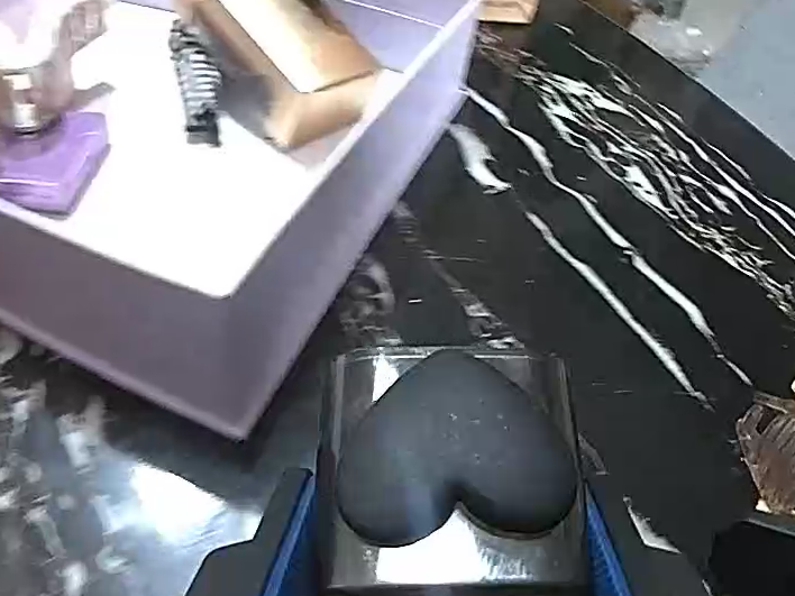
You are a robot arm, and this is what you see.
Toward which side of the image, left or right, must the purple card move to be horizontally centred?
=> Right.
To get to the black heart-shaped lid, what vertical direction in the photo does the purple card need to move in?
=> Down.
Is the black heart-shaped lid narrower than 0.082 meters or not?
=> Yes.
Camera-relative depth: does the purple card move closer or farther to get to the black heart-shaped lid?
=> Closer.
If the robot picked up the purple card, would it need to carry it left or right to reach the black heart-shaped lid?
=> Right.
